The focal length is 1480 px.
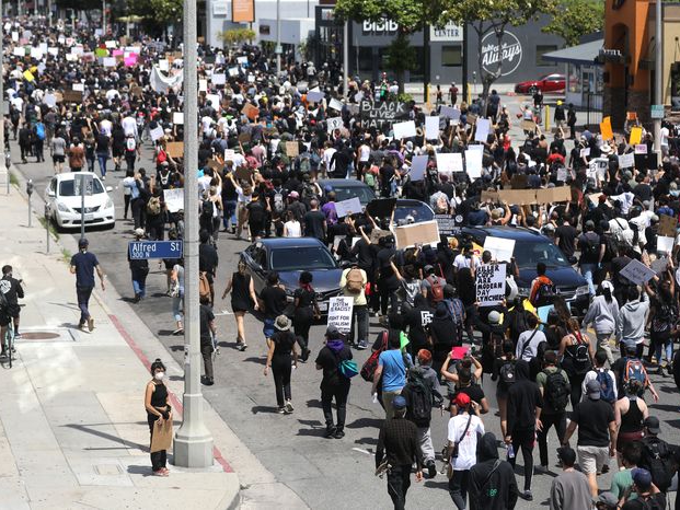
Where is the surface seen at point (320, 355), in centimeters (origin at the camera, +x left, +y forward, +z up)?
(25, 1870, -126)

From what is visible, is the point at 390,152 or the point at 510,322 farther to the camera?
the point at 390,152

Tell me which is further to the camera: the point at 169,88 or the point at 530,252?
the point at 169,88

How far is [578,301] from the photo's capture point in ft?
80.9

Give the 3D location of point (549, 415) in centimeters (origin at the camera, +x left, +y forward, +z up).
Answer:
(-241, 1710, -185)

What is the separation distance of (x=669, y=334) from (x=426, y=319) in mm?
3654

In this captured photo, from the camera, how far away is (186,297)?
59.6 feet

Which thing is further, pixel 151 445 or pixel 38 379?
pixel 38 379

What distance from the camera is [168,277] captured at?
92.6 ft

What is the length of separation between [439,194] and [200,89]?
2737 centimetres

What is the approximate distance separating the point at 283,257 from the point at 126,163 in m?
20.7

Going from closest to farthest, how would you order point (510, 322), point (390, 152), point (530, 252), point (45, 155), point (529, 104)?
1. point (510, 322)
2. point (530, 252)
3. point (390, 152)
4. point (45, 155)
5. point (529, 104)

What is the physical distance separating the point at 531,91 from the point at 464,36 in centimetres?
705

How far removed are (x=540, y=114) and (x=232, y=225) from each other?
27.6m

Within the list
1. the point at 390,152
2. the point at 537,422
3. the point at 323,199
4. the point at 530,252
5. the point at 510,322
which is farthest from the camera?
the point at 390,152

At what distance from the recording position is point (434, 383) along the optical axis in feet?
56.5

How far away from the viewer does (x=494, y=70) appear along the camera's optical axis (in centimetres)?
7540

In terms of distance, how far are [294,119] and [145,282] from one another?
17512 millimetres

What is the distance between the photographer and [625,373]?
687 inches

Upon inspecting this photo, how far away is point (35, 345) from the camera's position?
2435cm

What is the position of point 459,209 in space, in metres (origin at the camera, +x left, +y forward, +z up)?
(-2.48, 30.83, 0.94)

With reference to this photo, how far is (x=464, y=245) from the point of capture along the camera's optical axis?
79.8 feet

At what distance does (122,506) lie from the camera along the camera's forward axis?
16.2 m
